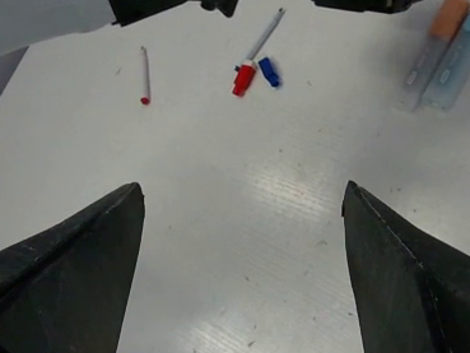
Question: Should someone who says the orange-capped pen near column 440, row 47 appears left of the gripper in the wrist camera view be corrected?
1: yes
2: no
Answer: 1

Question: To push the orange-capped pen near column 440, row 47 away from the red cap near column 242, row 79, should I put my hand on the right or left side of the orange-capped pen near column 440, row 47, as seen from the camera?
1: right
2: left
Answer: 2

